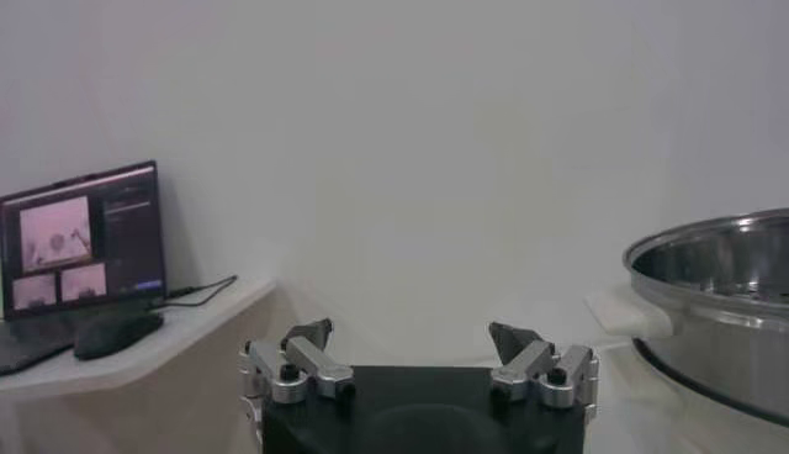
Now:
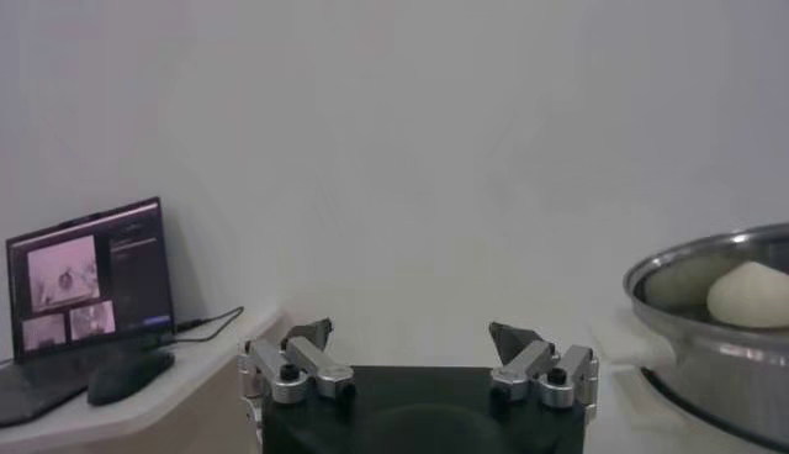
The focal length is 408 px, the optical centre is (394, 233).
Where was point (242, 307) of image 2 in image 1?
[235, 276]
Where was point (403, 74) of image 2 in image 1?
[409, 45]
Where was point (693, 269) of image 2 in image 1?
[693, 250]
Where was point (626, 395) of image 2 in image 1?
[619, 369]
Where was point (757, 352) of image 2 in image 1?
[756, 320]
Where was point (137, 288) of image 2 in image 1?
[130, 251]
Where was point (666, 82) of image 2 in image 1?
[677, 64]
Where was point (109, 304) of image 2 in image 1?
[101, 266]
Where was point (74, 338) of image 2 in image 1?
[64, 299]
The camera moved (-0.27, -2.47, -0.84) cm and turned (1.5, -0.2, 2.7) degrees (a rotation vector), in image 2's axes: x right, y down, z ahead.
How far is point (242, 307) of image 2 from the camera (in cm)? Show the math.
Match in image 1: (235, 276)
Lens distortion: small
With the camera's turn undone = (235, 276) rotated by (-1.5, 0.2, -2.7) degrees = (239, 294)
Parallax in y = 294 - 307 = -13 px
Pixels from centre = 294 - 233 = 61 px
Depth = (focal length · move down - pixels from centre · move ahead) / parallax = (408 · (-2.47) - 61 · (-0.84)) / (-13) = (-1007.76 - (-51.24)) / (-13) = -956.52 / (-13) = 73.6 cm
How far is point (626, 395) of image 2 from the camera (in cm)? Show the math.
Match in image 1: (619, 369)
Lens distortion: small
With the camera's turn undone = (619, 369) rotated by (-1.5, 0.2, -2.7) degrees = (629, 370)
Parallax in y = 370 - 395 = -25 px
Pixels from centre = 370 - 233 = 137 px
Depth = (focal length · move down - pixels from centre · move ahead) / parallax = (408 · (-2.47) - 137 · (-0.84)) / (-25) = (-1007.76 - (-115.08)) / (-25) = -892.68 / (-25) = 35.7 cm
